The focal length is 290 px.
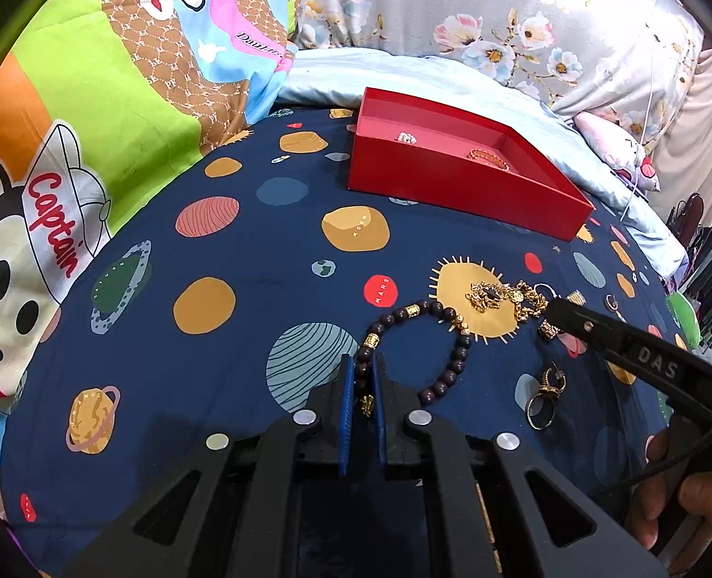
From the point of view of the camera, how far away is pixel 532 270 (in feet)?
0.642

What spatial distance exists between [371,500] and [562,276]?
0.225m

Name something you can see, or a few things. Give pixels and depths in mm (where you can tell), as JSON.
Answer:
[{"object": "bedsheet", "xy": [269, 265], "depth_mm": 158}, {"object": "bead bracelet", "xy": [447, 339]}]

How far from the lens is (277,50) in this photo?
40.0cm

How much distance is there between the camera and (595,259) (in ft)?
0.768

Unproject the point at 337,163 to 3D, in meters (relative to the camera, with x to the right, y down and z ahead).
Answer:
(-0.018, -0.118, 0.251)

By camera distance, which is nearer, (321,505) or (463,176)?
(321,505)

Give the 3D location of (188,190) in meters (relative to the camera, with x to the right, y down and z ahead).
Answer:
(-0.142, -0.083, 0.200)

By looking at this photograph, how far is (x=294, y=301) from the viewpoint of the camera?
14.5 centimetres

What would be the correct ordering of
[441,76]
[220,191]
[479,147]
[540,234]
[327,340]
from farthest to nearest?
[441,76] > [479,147] > [540,234] > [220,191] > [327,340]

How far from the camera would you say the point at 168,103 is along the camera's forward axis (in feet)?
0.644

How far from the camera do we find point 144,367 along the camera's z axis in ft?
0.348

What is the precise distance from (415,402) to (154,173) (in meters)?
0.268

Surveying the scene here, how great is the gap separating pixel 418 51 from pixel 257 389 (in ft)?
4.156

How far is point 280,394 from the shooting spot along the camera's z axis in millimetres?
114

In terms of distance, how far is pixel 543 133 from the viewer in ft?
1.760

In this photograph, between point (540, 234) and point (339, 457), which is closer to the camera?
point (339, 457)

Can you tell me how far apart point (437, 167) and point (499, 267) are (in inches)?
3.46
